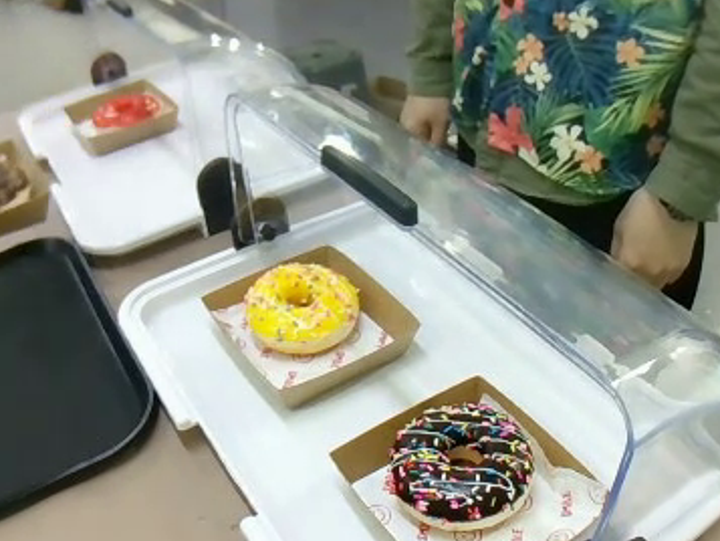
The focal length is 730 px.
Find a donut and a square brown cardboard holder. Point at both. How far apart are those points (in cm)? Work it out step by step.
Donut: at (462, 461), depth ≈ 45.8 cm
Square brown cardboard holder: at (378, 301), depth ≈ 61.0 cm
Offset across the image ≈ 12.0 cm
Depth offset = 61.0 - 45.8 = 15.2 cm
Straight-line distance = √(offset across the image² + depth offset²) = √(12.0² + 15.2²) = 19.4 cm
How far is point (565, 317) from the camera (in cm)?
35.3
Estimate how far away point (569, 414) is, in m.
0.533
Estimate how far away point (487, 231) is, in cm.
40.4
